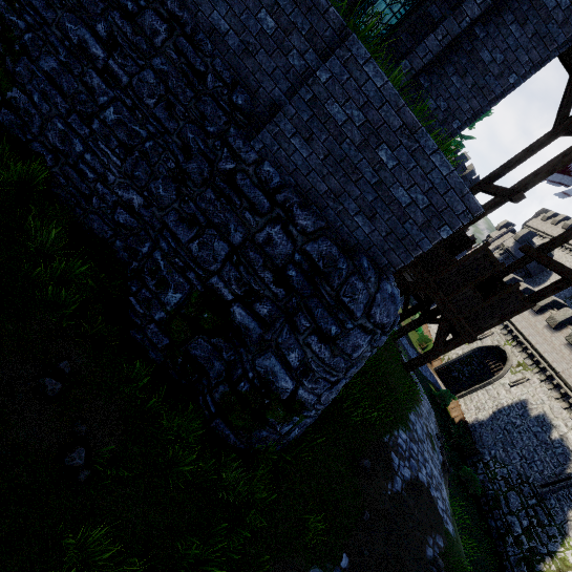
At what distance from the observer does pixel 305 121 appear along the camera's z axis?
5640 millimetres

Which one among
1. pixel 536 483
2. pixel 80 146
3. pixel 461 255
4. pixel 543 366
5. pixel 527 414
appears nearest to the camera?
pixel 80 146

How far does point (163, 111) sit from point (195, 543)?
7.32 meters

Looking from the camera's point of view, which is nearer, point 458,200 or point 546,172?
point 458,200

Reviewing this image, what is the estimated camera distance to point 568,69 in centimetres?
1231

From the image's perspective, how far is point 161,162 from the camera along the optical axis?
607cm

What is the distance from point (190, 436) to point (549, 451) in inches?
1001

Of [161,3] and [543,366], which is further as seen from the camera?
[543,366]

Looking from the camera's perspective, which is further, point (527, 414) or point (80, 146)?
point (527, 414)

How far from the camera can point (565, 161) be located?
10714 millimetres

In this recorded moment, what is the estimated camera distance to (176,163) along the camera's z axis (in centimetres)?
606

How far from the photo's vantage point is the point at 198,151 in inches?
236

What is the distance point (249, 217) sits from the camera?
240 inches

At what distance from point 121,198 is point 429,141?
5.49 m

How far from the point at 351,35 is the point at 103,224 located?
5.32 meters

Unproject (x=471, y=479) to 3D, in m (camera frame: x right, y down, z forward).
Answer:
(11.78, 12.30, 21.81)

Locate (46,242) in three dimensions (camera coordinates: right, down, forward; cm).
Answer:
(-438, -78, 595)

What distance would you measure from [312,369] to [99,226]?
494 cm

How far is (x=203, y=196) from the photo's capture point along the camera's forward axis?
20.1 ft

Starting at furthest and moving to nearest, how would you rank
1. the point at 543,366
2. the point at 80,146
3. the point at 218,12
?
the point at 543,366 > the point at 80,146 > the point at 218,12

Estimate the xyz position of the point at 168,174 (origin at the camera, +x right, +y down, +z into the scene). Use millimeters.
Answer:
(-2176, -2049, 6119)

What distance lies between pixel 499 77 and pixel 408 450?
10.4m

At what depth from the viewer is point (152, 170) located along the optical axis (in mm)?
6122
